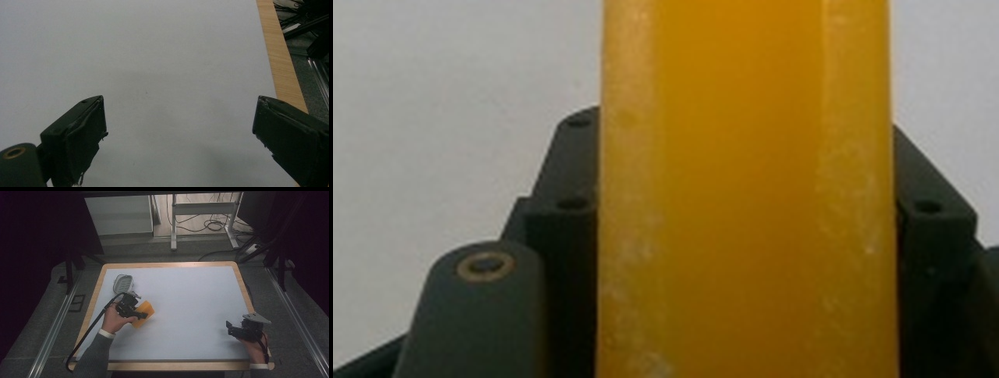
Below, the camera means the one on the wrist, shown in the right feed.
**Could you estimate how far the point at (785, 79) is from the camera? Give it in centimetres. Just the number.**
7.3

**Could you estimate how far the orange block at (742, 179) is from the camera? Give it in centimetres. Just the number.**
7.3

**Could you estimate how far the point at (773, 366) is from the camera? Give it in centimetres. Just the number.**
7.1

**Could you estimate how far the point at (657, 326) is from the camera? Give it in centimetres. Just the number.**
7.2

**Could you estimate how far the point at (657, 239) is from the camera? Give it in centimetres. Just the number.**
7.3

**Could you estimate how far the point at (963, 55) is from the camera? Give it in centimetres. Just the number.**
19.8

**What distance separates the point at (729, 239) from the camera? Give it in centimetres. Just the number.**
7.2

